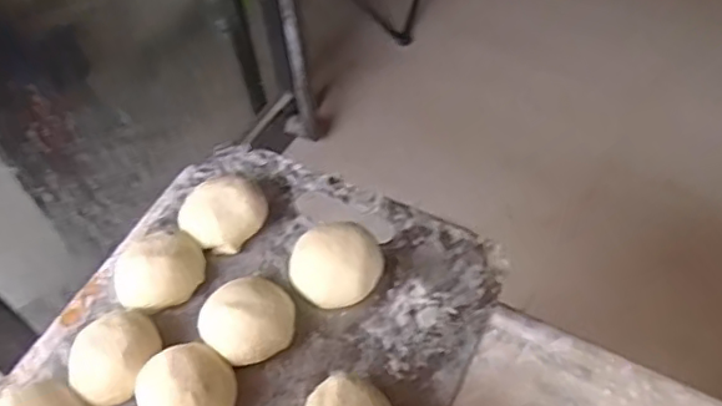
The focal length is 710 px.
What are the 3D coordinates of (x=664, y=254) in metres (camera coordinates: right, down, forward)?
(0.621, 0.107, 1.459)

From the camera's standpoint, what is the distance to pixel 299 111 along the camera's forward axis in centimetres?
161.4

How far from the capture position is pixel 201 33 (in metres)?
1.670

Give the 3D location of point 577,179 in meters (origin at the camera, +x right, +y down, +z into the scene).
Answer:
(0.474, -0.050, 1.554)

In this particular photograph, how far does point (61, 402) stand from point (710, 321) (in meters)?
1.249

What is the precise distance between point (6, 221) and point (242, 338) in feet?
2.380

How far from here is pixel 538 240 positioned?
5.102 feet

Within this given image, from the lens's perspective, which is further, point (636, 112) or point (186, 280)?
point (636, 112)

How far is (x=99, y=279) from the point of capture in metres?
0.596

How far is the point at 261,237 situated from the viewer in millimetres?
607

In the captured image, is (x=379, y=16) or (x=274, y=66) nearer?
(x=274, y=66)

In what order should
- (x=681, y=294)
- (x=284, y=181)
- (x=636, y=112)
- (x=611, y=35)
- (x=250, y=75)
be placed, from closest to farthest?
(x=284, y=181) → (x=681, y=294) → (x=250, y=75) → (x=636, y=112) → (x=611, y=35)

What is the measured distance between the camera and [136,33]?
5.168 feet

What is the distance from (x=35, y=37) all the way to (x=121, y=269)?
1.040 metres

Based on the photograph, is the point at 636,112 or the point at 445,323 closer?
the point at 445,323

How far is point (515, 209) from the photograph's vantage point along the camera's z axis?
1.584 m

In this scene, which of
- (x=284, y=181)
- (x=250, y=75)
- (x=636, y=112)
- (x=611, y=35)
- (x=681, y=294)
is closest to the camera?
(x=284, y=181)

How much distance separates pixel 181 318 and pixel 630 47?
1.841m

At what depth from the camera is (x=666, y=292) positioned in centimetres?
143.3

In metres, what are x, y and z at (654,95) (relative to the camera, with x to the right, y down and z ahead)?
(0.804, -0.295, 1.962)

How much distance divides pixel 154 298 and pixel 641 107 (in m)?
1.649

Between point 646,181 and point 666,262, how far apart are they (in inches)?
7.07

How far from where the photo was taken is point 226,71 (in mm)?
1613
